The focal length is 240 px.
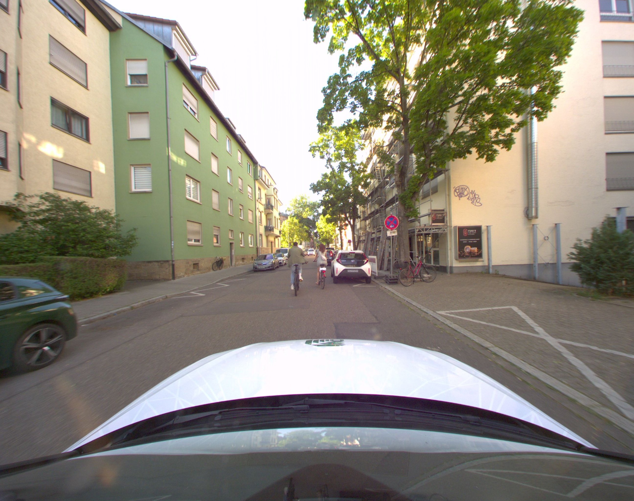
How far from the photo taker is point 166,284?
12.2 metres

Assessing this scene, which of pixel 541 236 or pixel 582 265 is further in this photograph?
pixel 541 236

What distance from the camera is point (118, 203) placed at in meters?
13.4

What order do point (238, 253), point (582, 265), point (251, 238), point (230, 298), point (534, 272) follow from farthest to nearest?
point (251, 238), point (238, 253), point (534, 272), point (230, 298), point (582, 265)

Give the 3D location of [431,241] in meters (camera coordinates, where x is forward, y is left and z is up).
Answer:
(13.90, -6.46, 0.42)

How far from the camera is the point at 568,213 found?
11605mm

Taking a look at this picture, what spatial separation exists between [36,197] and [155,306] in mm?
7525

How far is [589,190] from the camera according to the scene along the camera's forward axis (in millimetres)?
11565

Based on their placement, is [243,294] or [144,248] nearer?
[243,294]

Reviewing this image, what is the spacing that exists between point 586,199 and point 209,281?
19.9m

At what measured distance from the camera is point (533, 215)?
11.2 m

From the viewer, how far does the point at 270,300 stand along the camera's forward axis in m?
7.51

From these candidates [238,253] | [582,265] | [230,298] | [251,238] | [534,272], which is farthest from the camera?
[251,238]

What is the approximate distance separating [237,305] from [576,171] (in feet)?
54.1

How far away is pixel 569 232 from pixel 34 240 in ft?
72.2

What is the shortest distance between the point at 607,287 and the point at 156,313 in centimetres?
1179

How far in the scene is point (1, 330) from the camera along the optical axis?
9.97 ft

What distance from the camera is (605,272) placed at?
5.77 m

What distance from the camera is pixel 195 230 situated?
54.1ft

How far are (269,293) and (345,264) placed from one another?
357 cm

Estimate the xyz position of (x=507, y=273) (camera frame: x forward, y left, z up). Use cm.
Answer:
(1160, -910, -115)

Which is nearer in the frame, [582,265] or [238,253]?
[582,265]

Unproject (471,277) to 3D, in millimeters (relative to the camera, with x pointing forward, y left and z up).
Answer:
(10100, -6373, -1175)
